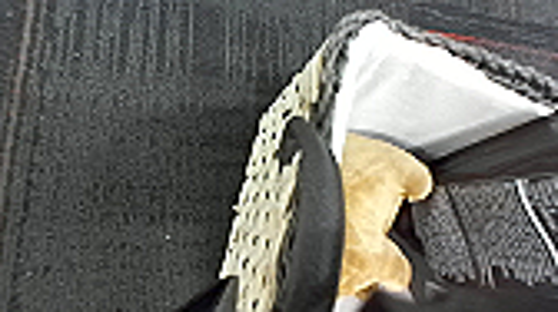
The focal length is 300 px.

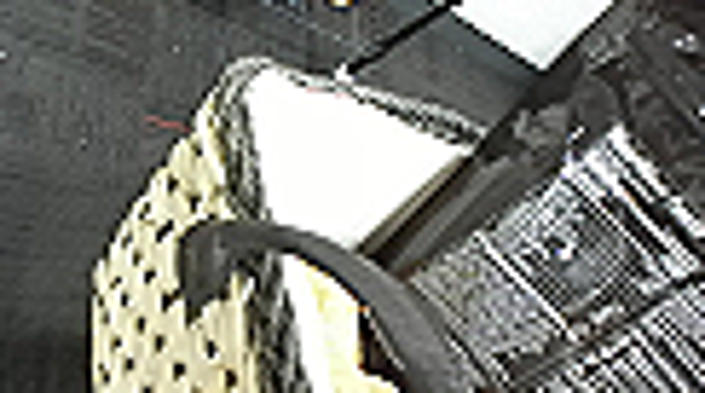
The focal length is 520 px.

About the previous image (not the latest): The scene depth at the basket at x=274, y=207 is 0.18 m.
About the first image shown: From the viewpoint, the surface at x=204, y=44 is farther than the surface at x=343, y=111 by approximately 0.17 m.
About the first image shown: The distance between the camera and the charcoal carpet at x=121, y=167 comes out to 0.28 m.
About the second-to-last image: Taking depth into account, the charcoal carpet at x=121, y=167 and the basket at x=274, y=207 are 0.18 m apart.
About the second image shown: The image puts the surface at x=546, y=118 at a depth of 0.27 m.
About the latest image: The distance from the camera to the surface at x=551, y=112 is 0.26 m.
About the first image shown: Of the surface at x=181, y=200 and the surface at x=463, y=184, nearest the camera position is the surface at x=463, y=184.
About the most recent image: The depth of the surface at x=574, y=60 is 0.26 m.
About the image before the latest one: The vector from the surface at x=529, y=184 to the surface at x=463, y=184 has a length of 0.04 m.
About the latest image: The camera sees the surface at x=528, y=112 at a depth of 0.27 m.
